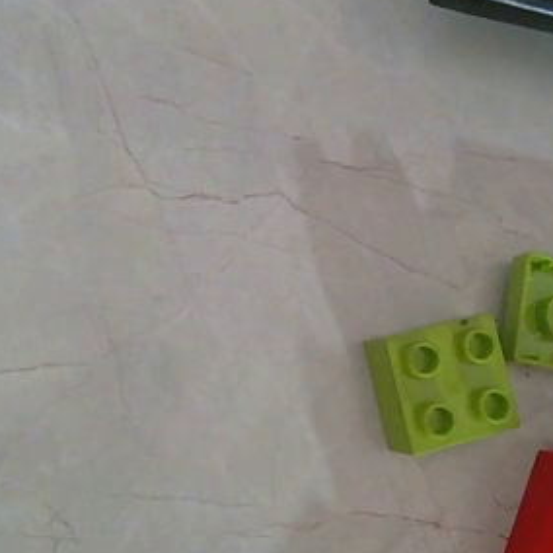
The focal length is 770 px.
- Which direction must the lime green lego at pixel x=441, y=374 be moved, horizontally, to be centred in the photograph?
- Left.
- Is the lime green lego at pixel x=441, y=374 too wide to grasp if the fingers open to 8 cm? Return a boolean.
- False
